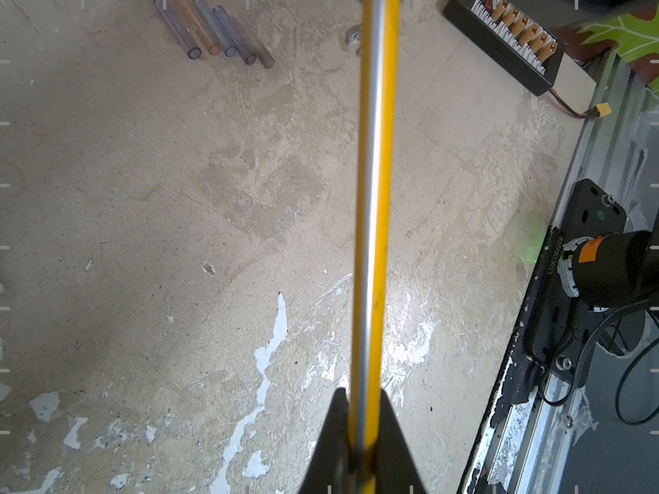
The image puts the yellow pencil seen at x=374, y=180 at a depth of 5.9 cm.
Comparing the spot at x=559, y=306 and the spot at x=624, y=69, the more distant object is the spot at x=624, y=69.
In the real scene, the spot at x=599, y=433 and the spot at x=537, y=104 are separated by 32.6 cm, point to point.
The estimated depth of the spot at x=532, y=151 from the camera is 31.0 cm.
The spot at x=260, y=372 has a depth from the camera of 22.4 cm.
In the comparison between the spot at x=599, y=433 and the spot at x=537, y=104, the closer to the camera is the spot at x=599, y=433.
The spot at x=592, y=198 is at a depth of 30.6 cm.
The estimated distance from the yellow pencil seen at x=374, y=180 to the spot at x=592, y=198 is 37.7 cm.
